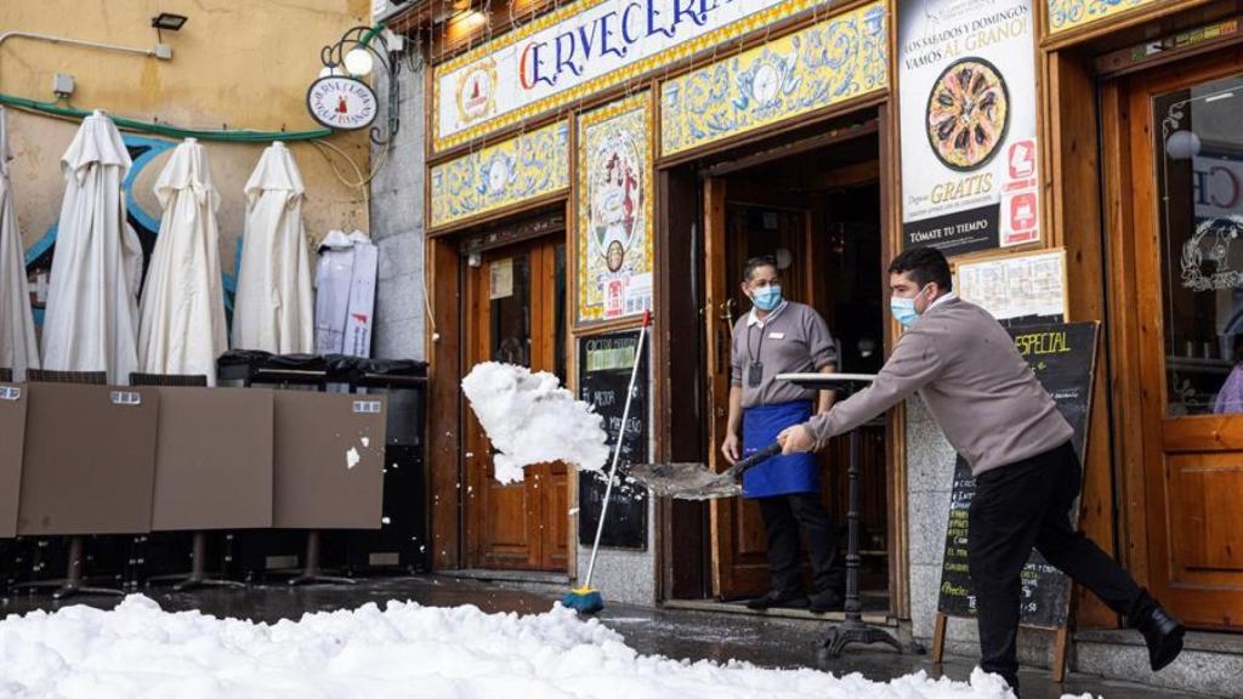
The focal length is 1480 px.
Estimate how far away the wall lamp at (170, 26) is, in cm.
1272.7
